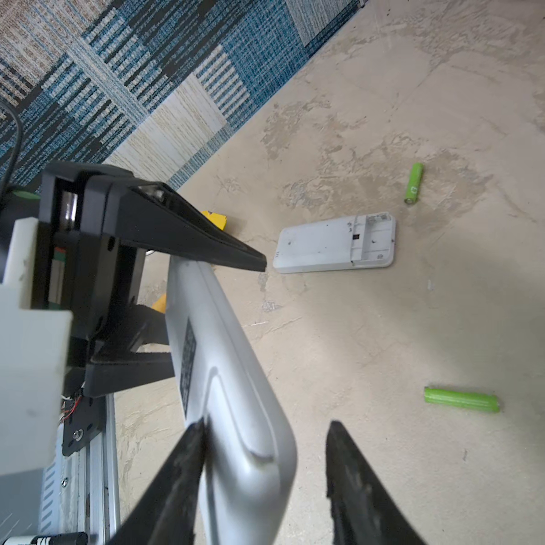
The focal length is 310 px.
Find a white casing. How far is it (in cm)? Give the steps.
Position in the image: (353, 241)
Opposite edges: (276, 248), (394, 238)
Size in pixels = sqrt((394 - 276)^2 + (248 - 238)^2) = 118 px
Actual size ≈ 12.5 cm
Distance from the camera = focal length * actual size / size in pixels = 310 * 12.5 / 118 = 32.8 cm
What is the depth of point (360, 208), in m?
0.341
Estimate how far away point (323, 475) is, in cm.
23.7
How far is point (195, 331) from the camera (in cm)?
11.8
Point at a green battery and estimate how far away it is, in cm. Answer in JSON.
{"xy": [480, 402], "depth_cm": 20.1}
